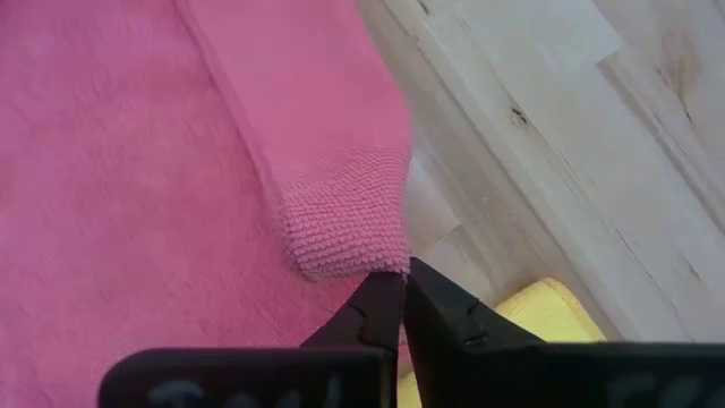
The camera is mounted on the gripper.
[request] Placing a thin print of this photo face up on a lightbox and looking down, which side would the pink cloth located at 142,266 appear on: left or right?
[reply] left
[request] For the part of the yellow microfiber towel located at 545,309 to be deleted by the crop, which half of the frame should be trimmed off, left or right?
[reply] right
